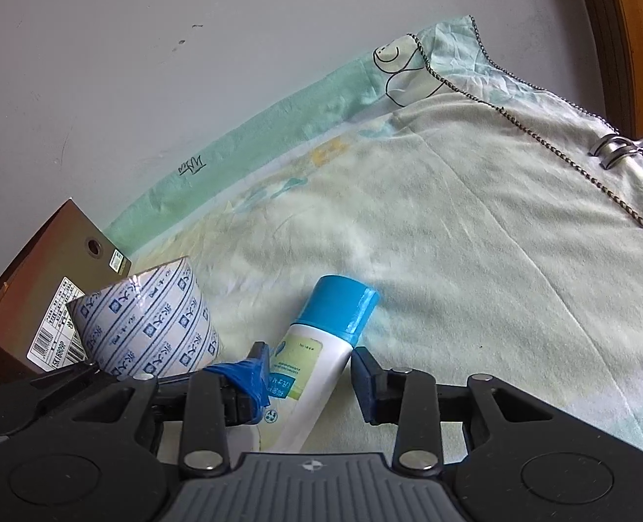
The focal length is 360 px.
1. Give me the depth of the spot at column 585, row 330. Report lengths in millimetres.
It's about 116 mm away.
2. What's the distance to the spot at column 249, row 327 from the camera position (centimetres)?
Estimated at 22 cm.
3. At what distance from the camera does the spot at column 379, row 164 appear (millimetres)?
It's roughly 262 mm from the lens.
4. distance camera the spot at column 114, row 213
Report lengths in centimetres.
I'd estimate 39 cm.
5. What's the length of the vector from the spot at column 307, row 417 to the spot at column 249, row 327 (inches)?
Looks like 4 in.
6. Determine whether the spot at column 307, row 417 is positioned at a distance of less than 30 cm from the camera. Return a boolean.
true
